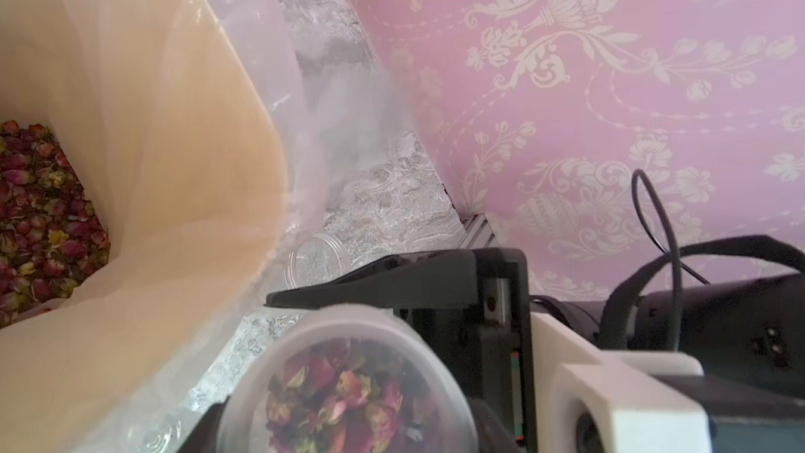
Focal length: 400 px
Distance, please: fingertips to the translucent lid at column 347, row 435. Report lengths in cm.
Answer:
1.4 cm
